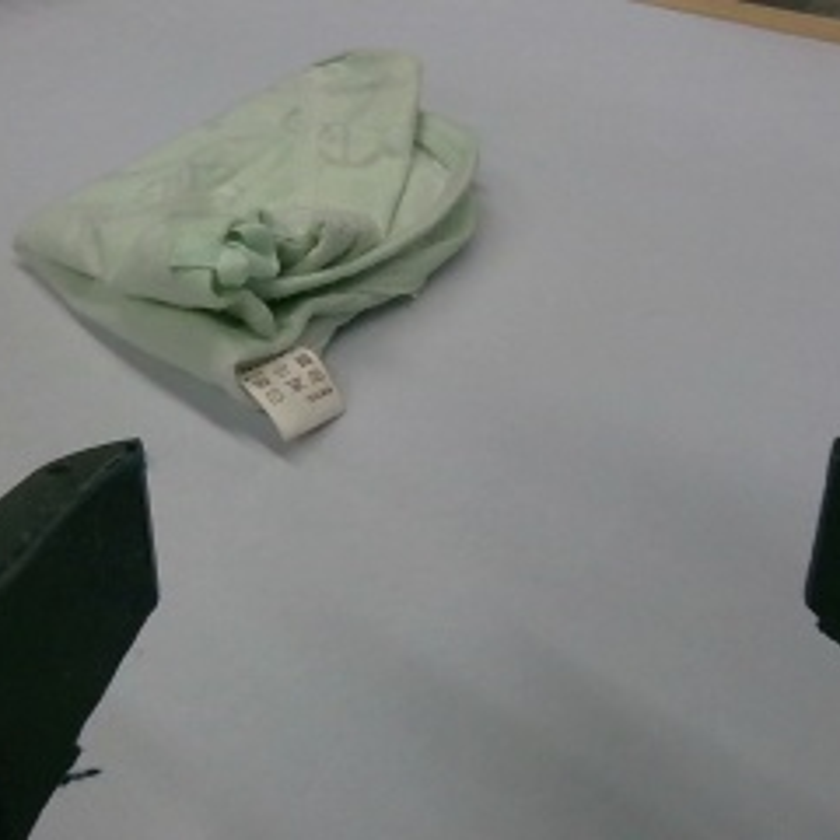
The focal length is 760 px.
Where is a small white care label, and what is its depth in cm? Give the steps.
Pixel: (288, 383)
Edges: (264, 406), (327, 375)
Apparent size = √((327 − 264)² + (406 − 375)²) = 70 px
Actual size ≈ 1.7 cm
Distance = focal length × actual size / apparent size = 760 × 1.7 / 70 = 18.5 cm
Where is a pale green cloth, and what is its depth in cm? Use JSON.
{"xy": [288, 218], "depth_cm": 19.8}
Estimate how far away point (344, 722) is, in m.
0.13
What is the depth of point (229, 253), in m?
0.17
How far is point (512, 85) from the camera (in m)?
0.31
